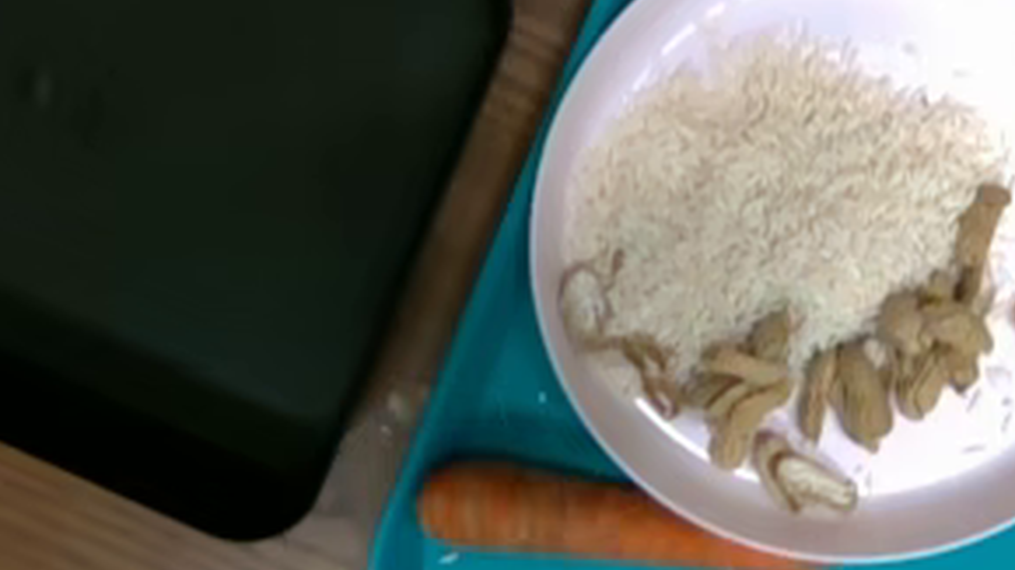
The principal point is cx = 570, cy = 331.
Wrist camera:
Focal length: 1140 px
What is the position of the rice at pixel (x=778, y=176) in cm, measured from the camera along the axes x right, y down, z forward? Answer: [6.0, -4.5, 32.8]
